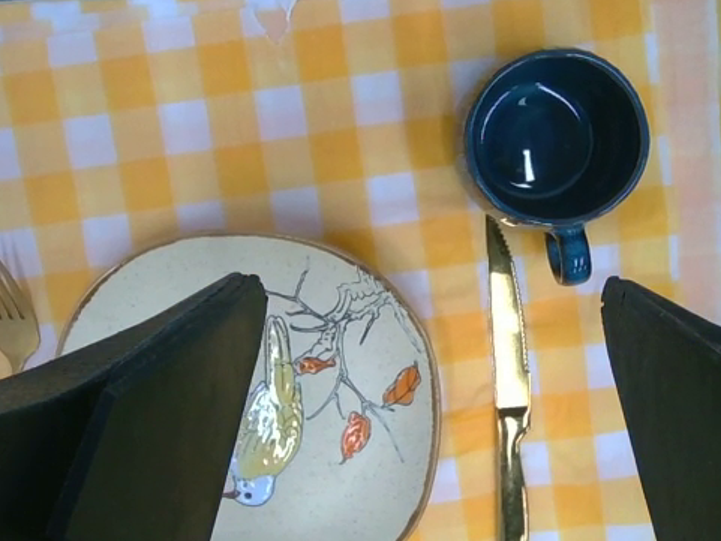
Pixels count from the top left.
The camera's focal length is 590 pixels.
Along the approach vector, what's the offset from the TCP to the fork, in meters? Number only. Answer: 0.079
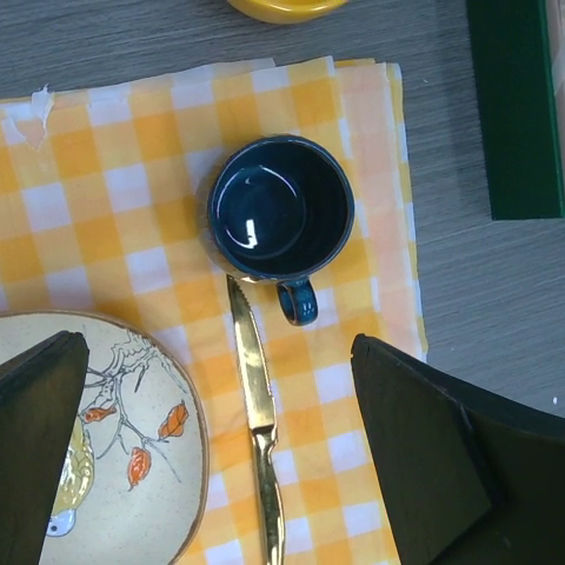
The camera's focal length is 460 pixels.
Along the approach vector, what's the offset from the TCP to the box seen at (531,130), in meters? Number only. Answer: 0.166
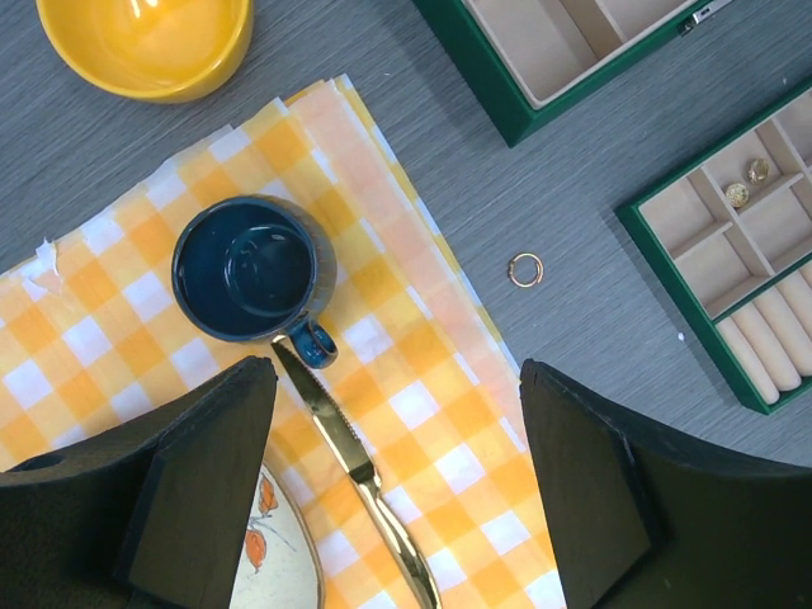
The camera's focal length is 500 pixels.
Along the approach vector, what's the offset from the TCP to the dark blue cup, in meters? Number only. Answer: 0.143
